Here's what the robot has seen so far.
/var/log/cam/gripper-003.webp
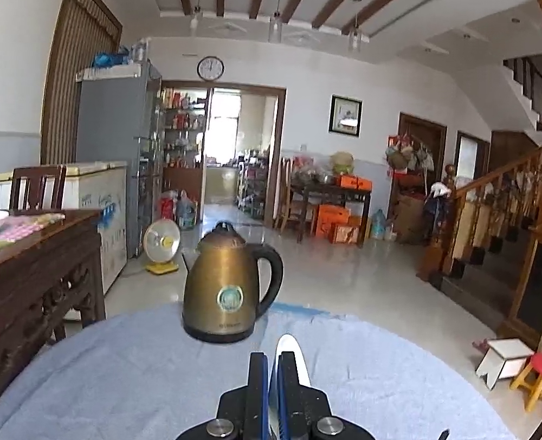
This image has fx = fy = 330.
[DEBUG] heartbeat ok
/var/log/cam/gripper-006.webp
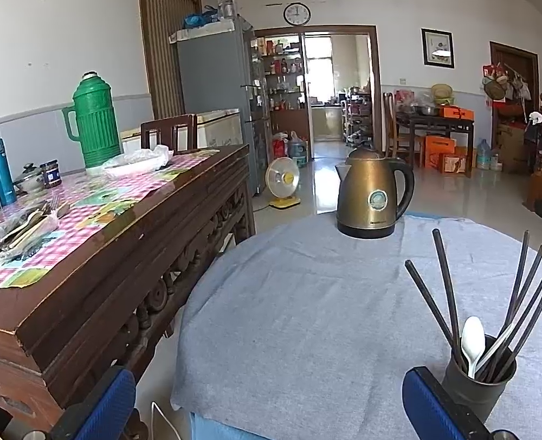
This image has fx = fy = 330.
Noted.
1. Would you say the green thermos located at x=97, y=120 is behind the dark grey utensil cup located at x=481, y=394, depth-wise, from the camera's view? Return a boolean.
True
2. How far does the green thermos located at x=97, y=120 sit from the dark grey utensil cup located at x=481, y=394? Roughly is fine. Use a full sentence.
distance from the dark grey utensil cup located at x=481, y=394 to the green thermos located at x=97, y=120 is roughly 1.1 m
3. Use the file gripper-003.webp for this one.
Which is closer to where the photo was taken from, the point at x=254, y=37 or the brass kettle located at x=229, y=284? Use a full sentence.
Of the point at x=254, y=37 and the brass kettle located at x=229, y=284, the shallower in depth is the brass kettle located at x=229, y=284.
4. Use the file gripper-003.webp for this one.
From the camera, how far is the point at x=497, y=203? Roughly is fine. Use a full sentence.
The point at x=497, y=203 appears at a camera distance of 2.9 m.
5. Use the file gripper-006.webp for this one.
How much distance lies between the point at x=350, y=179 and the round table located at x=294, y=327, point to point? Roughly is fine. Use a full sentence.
The point at x=350, y=179 and the round table located at x=294, y=327 are 0.4 m apart.
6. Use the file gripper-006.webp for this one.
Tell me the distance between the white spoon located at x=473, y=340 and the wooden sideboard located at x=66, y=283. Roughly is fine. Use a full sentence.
Between the white spoon located at x=473, y=340 and the wooden sideboard located at x=66, y=283, the distance is 0.4 m.
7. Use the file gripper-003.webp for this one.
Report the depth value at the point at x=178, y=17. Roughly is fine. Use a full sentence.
The distance from the camera to the point at x=178, y=17 is 3.3 m.
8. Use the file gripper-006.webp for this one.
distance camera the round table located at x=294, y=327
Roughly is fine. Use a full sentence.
Along the camera's viewing axis, the round table located at x=294, y=327 is 0.5 m out.
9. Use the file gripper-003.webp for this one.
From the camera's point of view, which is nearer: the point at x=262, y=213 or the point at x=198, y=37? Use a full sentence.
From the camera's viewpoint, the closer of the point at x=262, y=213 and the point at x=198, y=37 is the point at x=198, y=37.
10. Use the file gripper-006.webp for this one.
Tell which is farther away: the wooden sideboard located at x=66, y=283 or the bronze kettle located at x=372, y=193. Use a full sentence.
Depth comparison of the wooden sideboard located at x=66, y=283 and the bronze kettle located at x=372, y=193: the farther is the bronze kettle.
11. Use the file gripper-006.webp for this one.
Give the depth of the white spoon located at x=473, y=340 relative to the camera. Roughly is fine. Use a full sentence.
The distance from the camera to the white spoon located at x=473, y=340 is 0.3 m.
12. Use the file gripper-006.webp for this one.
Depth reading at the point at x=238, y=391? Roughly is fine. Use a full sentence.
Measured from the camera, the point at x=238, y=391 is 0.4 m away.
